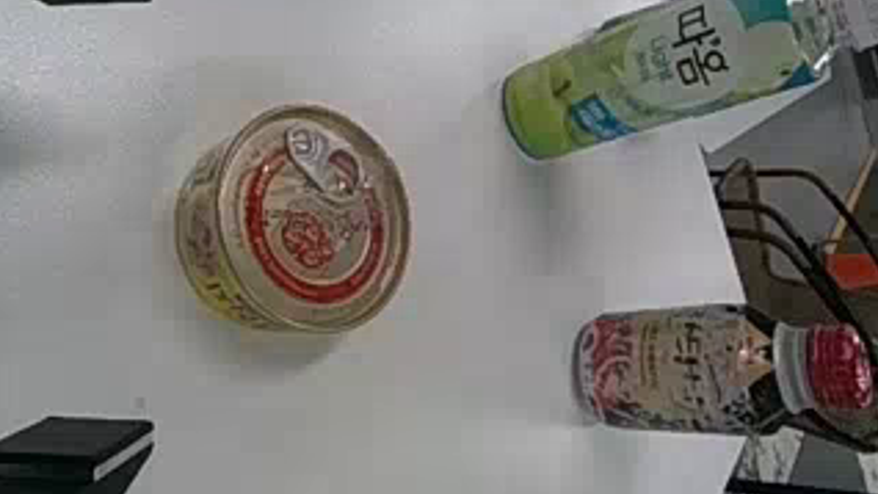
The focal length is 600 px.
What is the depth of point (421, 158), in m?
0.281
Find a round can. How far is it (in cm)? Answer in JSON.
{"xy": [291, 205], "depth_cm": 19.3}
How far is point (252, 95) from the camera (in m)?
0.223
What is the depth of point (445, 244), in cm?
28.2
